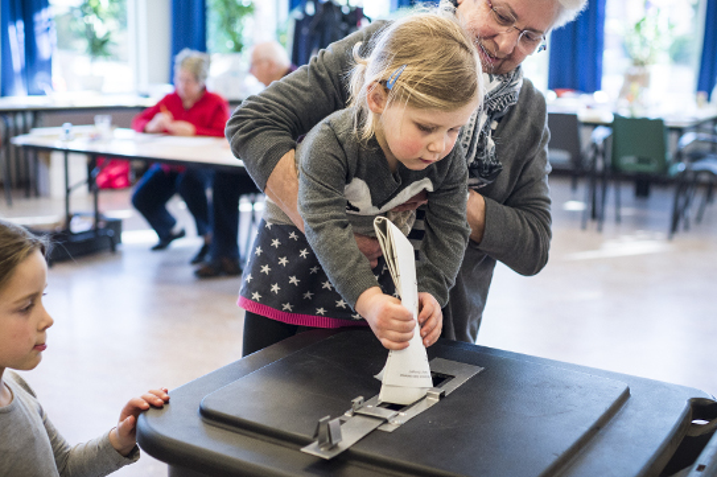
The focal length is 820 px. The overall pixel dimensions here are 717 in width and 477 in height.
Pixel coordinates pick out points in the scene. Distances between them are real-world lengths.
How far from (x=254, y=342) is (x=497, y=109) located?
1.86 feet

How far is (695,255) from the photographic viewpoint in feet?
16.4

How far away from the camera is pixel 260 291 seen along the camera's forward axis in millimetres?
1358

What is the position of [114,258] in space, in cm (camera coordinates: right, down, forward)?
(-140, 11, 474)

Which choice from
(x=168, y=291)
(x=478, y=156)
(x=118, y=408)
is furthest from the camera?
(x=168, y=291)

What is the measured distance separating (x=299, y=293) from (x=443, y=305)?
25cm

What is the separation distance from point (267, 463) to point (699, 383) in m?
2.55

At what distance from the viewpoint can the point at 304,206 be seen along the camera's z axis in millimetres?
1133

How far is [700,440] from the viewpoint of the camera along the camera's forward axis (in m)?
1.02

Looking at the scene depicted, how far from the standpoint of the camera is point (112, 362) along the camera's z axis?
316 cm

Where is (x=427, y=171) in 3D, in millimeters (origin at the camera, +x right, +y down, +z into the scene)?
(101, -99, 1204)

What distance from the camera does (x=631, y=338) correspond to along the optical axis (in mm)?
3539

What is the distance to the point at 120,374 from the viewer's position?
3.04 metres

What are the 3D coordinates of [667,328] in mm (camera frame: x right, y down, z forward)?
(1384, 402, 3684)

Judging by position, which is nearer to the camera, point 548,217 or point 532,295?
point 548,217

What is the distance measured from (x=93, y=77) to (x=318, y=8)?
2418 millimetres

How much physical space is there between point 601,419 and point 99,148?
12.6 ft

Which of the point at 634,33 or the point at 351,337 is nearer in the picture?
the point at 351,337

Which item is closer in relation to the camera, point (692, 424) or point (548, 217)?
point (692, 424)

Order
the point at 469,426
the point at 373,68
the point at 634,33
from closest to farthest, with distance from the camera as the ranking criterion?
the point at 469,426 → the point at 373,68 → the point at 634,33

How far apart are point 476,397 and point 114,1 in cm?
742

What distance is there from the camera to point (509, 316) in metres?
3.83

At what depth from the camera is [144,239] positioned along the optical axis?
206 inches
